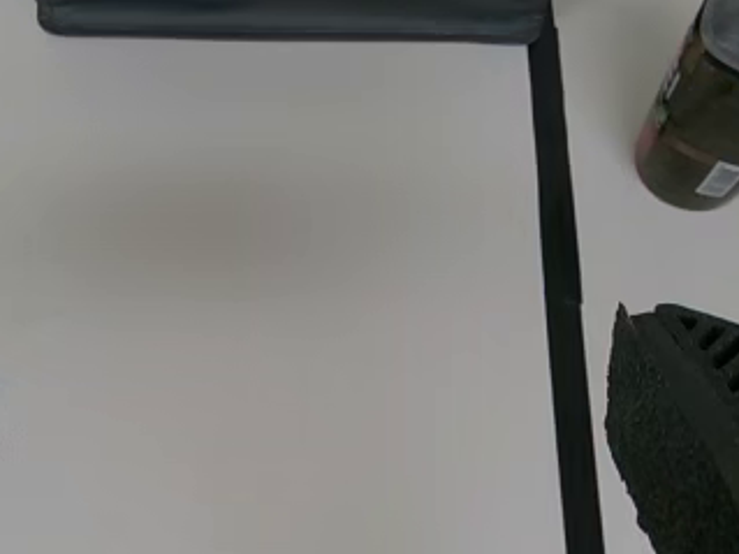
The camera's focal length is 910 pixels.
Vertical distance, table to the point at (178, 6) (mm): 20
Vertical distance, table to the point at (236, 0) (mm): 27
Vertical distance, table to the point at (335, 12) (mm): 18
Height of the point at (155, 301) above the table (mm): 0
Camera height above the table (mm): 434
